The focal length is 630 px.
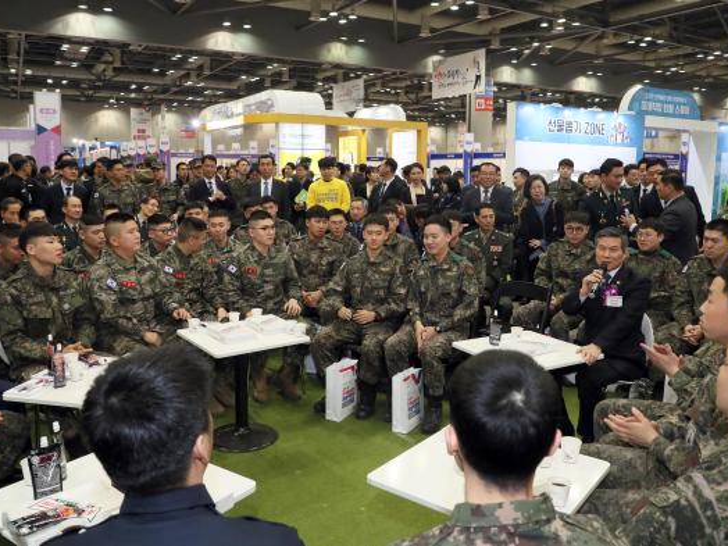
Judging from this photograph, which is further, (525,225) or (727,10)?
(727,10)

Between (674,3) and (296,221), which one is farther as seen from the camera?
(674,3)

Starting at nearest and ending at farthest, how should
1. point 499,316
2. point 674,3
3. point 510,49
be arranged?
1. point 499,316
2. point 674,3
3. point 510,49

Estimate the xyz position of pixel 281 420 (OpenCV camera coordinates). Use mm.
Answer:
(-601, 1070, 4620)

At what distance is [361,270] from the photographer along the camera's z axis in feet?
15.9

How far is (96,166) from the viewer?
9.51 metres

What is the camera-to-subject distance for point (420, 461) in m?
2.38

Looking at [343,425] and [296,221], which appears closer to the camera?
[343,425]

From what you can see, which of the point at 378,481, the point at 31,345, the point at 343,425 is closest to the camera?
the point at 378,481

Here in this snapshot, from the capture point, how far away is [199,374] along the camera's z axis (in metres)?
1.34

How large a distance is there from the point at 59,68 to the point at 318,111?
33.2 ft

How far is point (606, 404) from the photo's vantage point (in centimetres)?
335

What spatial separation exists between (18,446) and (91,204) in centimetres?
536

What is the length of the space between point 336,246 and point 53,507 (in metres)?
3.88

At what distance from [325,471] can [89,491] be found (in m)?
1.78

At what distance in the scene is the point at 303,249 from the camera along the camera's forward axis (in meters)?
5.80

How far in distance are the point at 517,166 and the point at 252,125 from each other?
5740 mm

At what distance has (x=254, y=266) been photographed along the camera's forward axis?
5122 mm

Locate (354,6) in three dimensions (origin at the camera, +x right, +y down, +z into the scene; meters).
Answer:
(-0.17, -5.13, 12.20)

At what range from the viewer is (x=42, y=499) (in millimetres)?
2185

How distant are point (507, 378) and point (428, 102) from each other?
2543 cm

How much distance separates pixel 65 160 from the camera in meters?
7.51

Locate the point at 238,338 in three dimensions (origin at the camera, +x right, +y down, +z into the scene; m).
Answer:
(-0.76, 0.40, 3.85)
